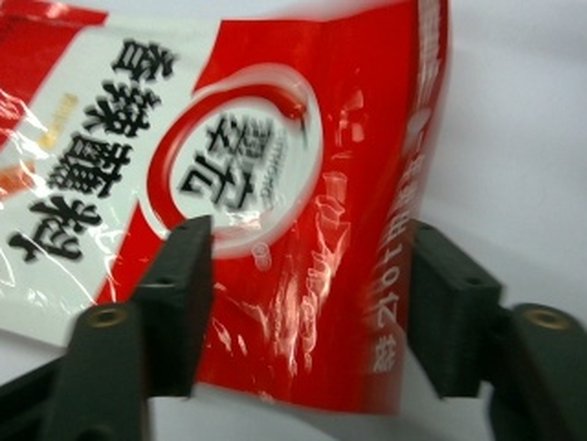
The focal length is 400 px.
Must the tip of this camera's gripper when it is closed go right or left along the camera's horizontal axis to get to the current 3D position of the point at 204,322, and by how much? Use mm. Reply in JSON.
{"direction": "left", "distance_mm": 20}

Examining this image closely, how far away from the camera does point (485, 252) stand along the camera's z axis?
0.420ft

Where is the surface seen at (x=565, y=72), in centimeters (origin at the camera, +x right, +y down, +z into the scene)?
(10.4, -5.7, 16.0)

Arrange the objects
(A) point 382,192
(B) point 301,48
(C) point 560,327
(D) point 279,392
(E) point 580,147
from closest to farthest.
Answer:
(C) point 560,327 < (D) point 279,392 < (A) point 382,192 < (E) point 580,147 < (B) point 301,48

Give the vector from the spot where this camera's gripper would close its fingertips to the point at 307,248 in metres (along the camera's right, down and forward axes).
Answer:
(0.003, 0.000, 0.006)

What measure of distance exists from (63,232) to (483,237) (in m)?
0.14

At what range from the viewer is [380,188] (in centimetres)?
12.5

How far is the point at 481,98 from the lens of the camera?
0.514 ft

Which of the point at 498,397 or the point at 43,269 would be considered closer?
the point at 498,397

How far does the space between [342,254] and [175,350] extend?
0.06 m

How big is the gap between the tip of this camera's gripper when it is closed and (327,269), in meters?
0.01

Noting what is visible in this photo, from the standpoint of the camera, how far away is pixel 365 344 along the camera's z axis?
9.9 cm

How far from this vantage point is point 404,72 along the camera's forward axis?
14.7 centimetres

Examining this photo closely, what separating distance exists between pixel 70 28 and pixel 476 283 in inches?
7.59

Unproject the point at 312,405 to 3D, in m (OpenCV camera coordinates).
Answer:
(0.005, 0.046, 0.099)

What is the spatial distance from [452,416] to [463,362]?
1.68 inches

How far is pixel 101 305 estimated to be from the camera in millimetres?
68

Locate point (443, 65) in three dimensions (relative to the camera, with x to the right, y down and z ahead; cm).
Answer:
(5.2, -5.4, 14.2)

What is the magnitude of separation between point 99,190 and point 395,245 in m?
0.10

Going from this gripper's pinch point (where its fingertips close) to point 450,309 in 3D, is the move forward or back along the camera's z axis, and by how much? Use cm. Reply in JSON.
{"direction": "back", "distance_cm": 3.9}

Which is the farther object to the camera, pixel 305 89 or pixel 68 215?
pixel 305 89

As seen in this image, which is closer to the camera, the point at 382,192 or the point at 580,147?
the point at 382,192

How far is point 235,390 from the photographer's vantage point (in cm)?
11.2

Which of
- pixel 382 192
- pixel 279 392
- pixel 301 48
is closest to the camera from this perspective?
pixel 279 392

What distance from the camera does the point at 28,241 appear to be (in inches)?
4.95

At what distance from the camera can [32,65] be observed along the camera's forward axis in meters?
0.16

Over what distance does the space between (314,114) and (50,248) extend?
4.06 inches
